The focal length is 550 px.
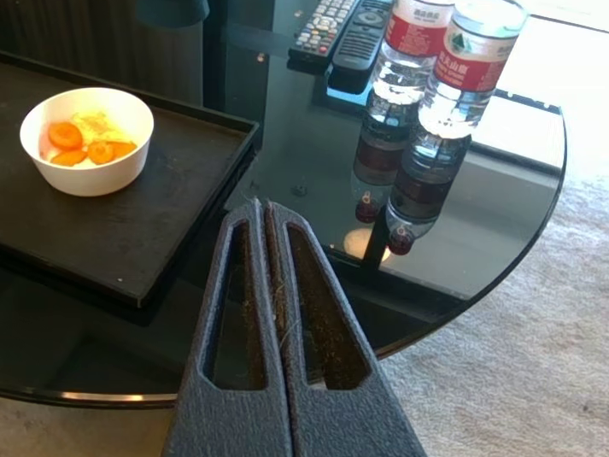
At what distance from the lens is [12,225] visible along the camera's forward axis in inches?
17.34

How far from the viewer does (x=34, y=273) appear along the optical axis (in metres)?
0.416

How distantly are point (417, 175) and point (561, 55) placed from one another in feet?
4.202

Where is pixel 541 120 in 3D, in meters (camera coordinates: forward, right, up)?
(0.648, 0.256, 0.118)

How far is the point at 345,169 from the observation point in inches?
21.85

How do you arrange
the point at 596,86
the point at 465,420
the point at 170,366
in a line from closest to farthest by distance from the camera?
the point at 170,366 → the point at 465,420 → the point at 596,86

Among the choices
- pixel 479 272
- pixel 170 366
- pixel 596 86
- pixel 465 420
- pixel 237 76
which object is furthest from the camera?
pixel 596 86

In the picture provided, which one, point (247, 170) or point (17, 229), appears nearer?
point (17, 229)

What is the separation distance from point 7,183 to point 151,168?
135mm

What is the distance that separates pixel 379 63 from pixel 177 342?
0.386 m

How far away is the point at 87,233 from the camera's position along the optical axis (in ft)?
1.464

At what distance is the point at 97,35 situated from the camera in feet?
2.206

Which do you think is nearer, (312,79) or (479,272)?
(479,272)

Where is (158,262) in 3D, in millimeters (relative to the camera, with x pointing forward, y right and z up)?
(437, -121, -28)

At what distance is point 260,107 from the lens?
1.987 ft

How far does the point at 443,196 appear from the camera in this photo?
54.5 cm

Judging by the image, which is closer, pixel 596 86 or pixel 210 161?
pixel 210 161

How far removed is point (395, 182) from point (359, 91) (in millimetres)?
152

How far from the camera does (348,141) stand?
58.5 centimetres

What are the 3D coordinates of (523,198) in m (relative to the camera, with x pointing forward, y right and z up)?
(0.557, 0.204, 0.028)

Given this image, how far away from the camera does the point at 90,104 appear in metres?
0.516

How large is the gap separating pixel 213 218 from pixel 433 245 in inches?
7.69

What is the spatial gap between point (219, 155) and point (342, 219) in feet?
0.446
